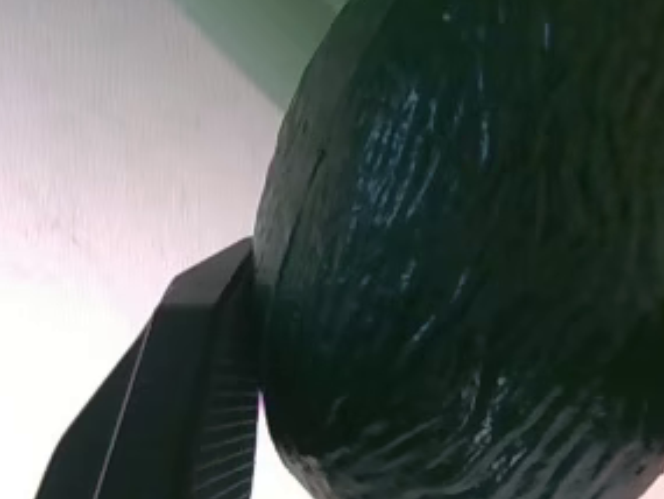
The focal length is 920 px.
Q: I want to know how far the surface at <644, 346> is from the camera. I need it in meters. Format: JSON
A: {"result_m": 0.092}
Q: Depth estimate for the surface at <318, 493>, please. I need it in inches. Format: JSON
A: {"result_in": 4.3}
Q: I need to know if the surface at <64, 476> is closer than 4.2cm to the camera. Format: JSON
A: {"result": false}
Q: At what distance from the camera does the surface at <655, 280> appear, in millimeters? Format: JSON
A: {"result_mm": 89}
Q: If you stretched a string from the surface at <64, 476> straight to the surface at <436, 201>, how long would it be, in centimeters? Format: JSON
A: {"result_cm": 4.1}
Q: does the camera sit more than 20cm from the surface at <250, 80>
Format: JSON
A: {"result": false}
